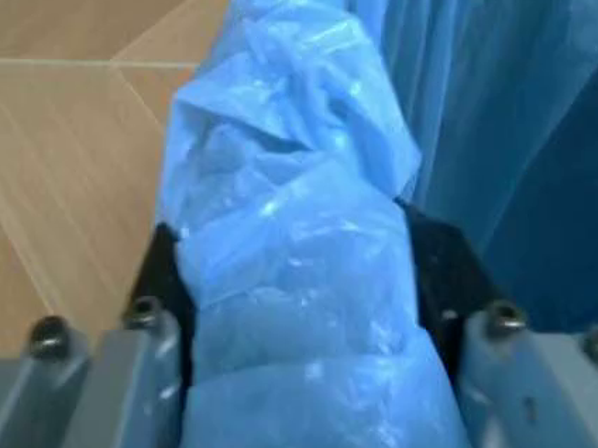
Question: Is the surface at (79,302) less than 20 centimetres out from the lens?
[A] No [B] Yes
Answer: A

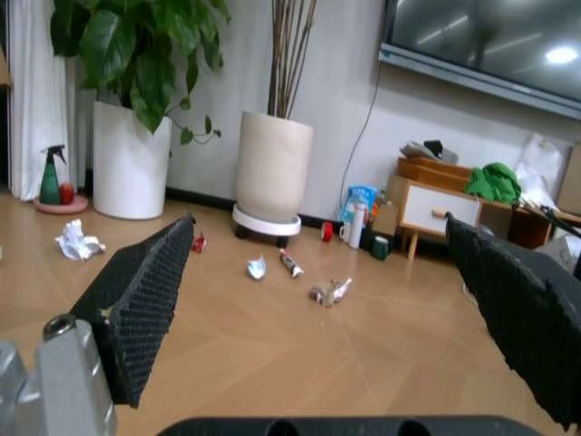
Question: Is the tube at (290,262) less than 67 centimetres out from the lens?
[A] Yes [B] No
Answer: B

